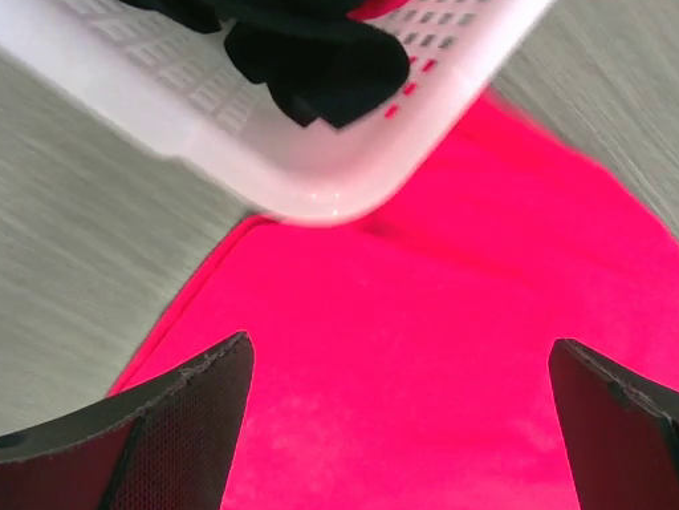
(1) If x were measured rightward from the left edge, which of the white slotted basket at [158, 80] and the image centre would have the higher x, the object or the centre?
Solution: the centre
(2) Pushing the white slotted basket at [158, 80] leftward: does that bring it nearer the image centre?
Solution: no
